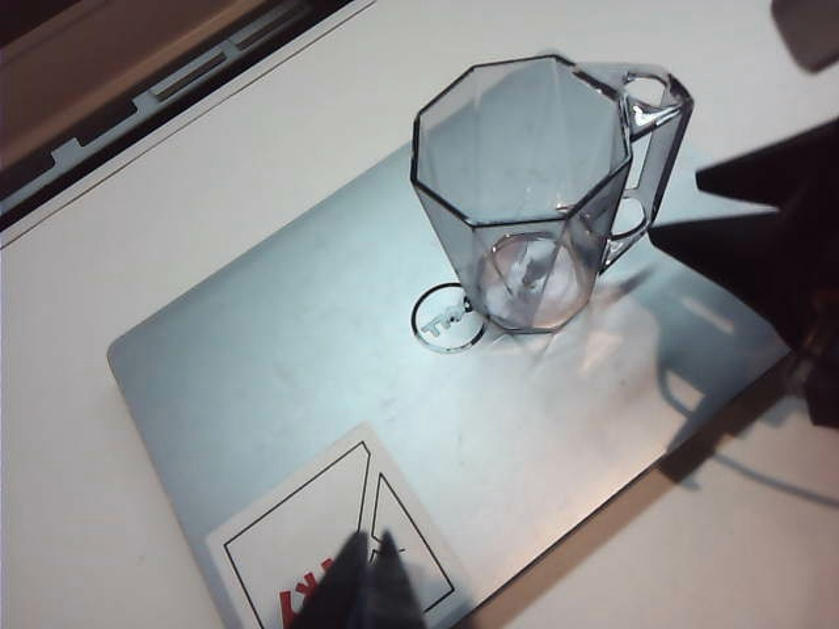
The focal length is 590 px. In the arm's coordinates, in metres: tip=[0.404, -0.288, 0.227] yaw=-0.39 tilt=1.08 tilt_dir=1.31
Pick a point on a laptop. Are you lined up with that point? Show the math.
Laptop: pixel (303, 355)
Spot straight below the gripper: below the image
Error right in the image ≈ -0.096 m
Error up in the image ≈ 0.126 m
Image right, in the arm's axes = (cos(yaw), sin(yaw)) = (cos(-0.39), sin(-0.39)) = (0.925, -0.380)
Image up, in the arm's axes = (-sin(yaw), cos(yaw)) = (0.380, 0.925)
Move = error right * image right + error up * image up = -0.096 * (0.925, -0.380) + 0.126 * (0.380, 0.925) = (-0.041, 0.153) m
New position = tip + move = (0.404, -0.288) + (-0.041, 0.153) = (0.363, -0.135) m
Distance to move = sqrt((-0.041)^2 + 0.153^2) = 0.158 m
Lined up (within 0.02 m)? 0.158 >= 0.02, so no
